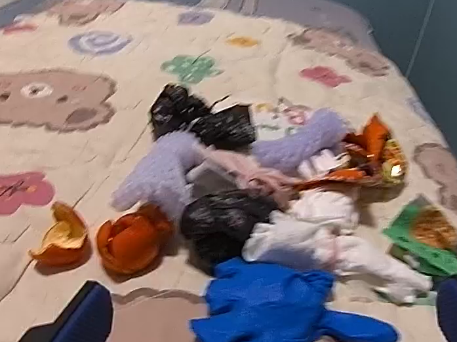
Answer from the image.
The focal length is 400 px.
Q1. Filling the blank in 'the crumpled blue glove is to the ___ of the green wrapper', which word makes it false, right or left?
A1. right

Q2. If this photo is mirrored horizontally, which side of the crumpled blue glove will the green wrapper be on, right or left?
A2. left

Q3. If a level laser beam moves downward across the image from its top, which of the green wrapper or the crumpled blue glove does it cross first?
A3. the green wrapper

